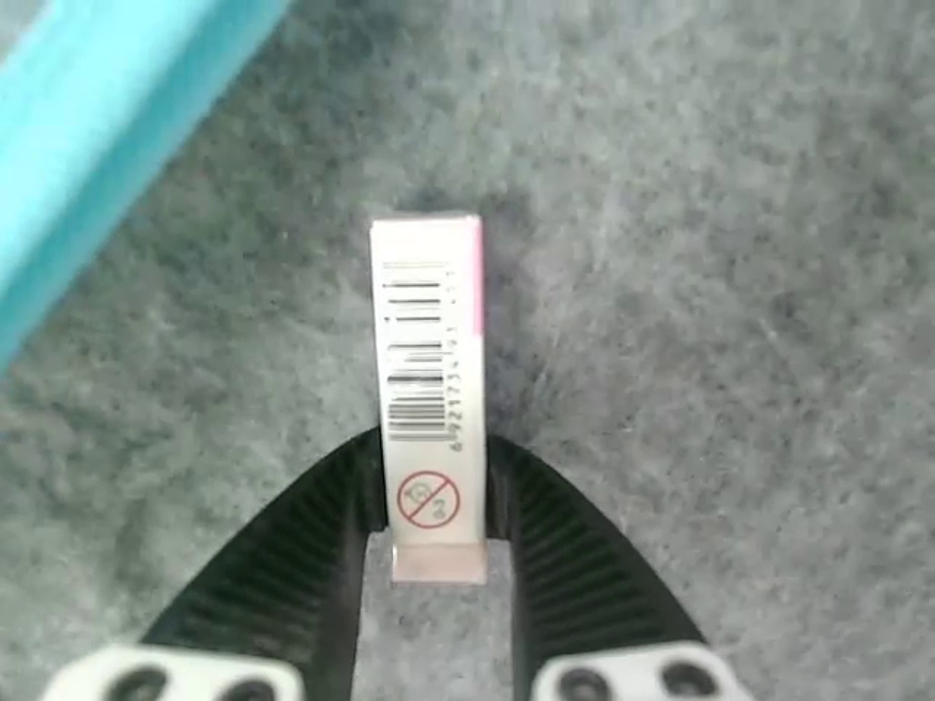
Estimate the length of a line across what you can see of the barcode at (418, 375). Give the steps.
Actual size ≈ 3.1 cm
Edges: (414, 262), (421, 442)
Size in pixels = √((421 − 414)² + (442 − 262)²) = 180 px
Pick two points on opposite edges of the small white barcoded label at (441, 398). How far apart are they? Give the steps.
Actual size ≈ 1.7 cm
Edges: (380, 400), (482, 398)
Size in pixels = √((482 − 380)² + (400 − 398)²) = 102 px
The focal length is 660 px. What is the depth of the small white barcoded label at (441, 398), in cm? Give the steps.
Depth = focal length × actual size / size in pixels = 660 × 1.7 / 102 = 11.0 cm
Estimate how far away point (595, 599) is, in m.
0.09
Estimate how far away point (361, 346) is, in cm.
12.0
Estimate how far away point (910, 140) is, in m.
0.11
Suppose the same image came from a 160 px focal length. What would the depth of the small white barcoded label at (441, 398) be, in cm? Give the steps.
Depth = focal length × actual size / size in pixels = 160 × 1.7 / 102 = 2.7 cm
